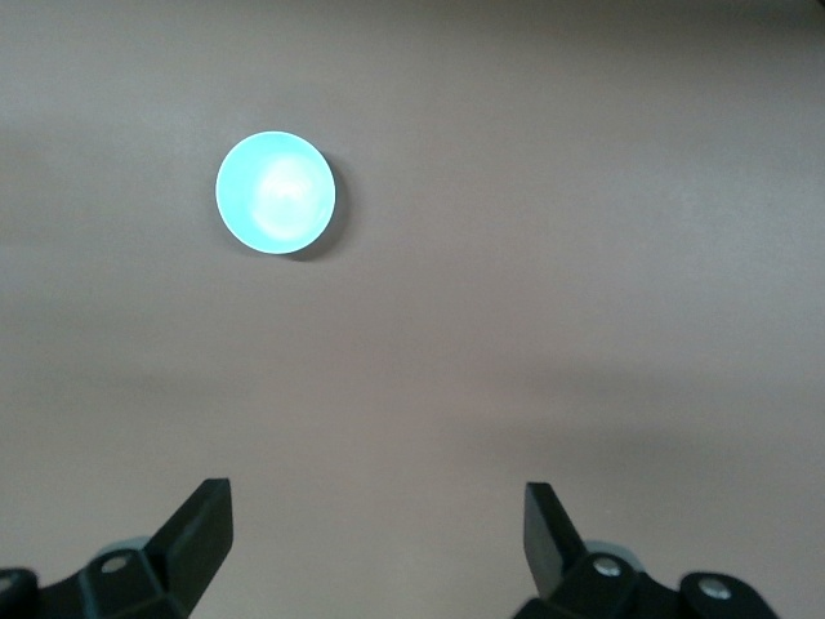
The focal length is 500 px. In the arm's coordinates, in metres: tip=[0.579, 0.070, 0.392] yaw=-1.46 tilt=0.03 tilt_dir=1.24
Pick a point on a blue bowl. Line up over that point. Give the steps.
Blue bowl: pixel (276, 183)
Where the gripper would land: (412, 328)
Gap right in the image ≈ -0.142 m
Gap up in the image ≈ 0.159 m
Image right, in the arm's axes = (cos(yaw), sin(yaw)) = (cos(-1.46), sin(-1.46)) = (0.111, -0.994)
Image up, in the arm's axes = (-sin(yaw), cos(yaw)) = (0.994, 0.111)
Move = gap right × image right + gap up × image up = -0.142 × (0.111, -0.994) + 0.159 × (0.994, 0.111) = (0.142, 0.159) m
Target = tip + move = (0.579, 0.070) + (0.142, 0.159) = (0.721, 0.229) m
Length of the move = √(0.142² + 0.159²) = 0.213 m
Lined up to begin with (within 0.02 m)? 0.213 ≥ 0.02, so no
